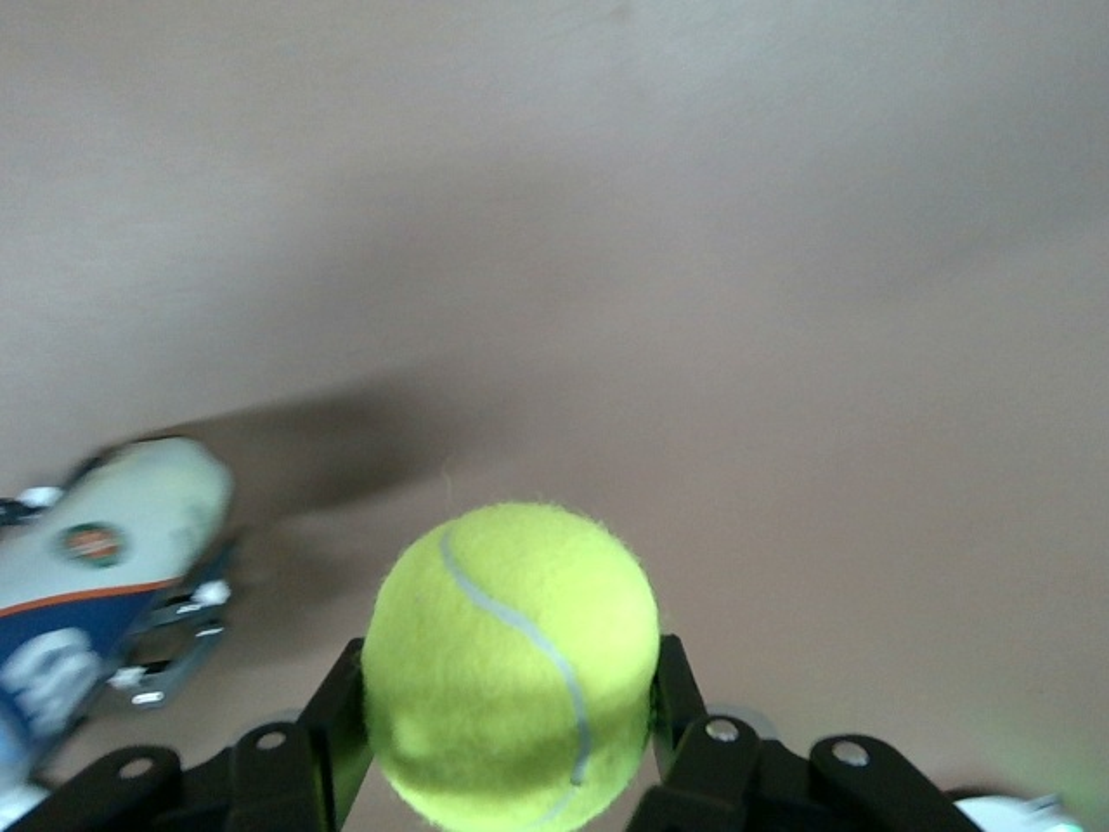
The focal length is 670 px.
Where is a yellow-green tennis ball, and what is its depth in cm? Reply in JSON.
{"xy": [512, 666], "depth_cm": 11.7}
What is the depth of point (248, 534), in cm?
45.0
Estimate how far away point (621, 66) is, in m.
0.345
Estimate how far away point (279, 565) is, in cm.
46.2
